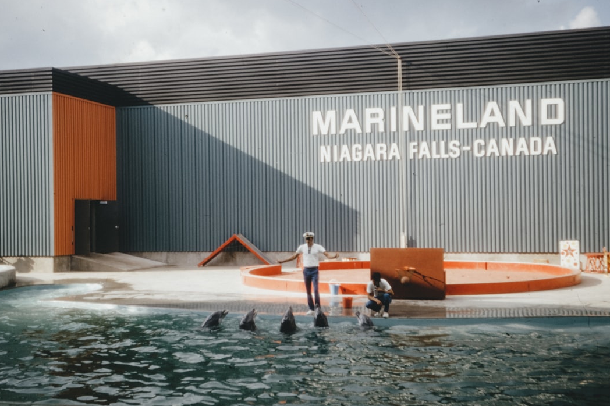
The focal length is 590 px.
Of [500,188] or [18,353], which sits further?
[500,188]

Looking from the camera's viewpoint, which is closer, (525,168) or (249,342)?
(249,342)

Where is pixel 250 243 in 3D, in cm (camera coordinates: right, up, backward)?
(-214, -159, -2309)

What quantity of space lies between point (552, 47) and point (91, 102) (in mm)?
17461

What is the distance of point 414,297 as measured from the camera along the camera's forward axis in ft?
41.1

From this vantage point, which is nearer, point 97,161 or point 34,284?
point 34,284

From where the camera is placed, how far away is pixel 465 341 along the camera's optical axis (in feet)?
29.9

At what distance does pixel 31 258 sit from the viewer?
68.3ft

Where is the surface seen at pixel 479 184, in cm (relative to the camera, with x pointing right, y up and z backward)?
(645, 70, -2162)

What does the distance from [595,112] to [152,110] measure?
672 inches

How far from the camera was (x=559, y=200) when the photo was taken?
20962 millimetres

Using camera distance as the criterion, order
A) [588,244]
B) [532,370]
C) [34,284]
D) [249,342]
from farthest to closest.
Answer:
[588,244] → [34,284] → [249,342] → [532,370]

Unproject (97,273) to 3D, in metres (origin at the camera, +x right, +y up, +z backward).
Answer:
(-7.04, -2.40, -19.98)

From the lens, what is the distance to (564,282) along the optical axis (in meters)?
14.3

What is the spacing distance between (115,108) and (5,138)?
4760 millimetres

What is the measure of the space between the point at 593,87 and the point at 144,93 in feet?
57.0

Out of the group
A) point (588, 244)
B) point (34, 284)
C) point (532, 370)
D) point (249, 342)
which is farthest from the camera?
point (588, 244)

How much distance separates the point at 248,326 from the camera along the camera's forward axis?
33.3ft

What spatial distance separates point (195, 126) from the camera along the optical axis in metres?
24.1

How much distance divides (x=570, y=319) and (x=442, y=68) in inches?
554

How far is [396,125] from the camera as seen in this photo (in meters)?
22.3

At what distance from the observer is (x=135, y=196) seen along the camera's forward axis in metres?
24.6

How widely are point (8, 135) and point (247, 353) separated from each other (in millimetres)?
16533
